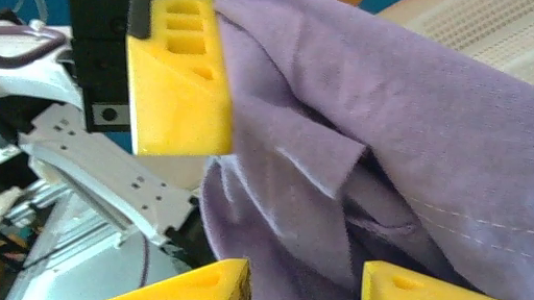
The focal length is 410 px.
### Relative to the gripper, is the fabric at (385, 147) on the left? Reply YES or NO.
NO

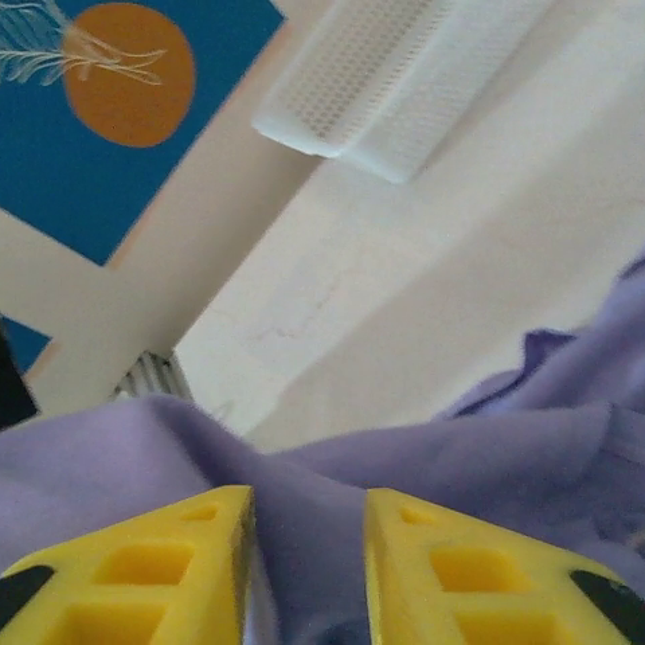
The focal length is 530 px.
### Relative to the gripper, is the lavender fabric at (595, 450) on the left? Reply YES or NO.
NO

